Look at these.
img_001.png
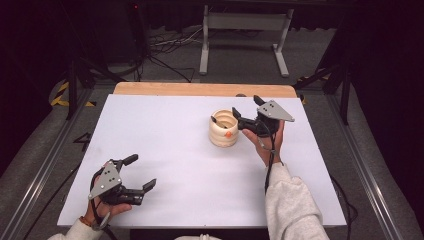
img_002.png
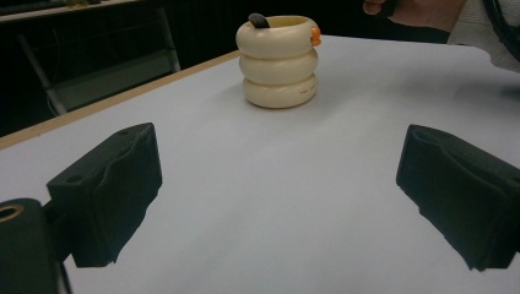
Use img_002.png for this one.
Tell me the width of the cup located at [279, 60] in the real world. 9.7 cm.
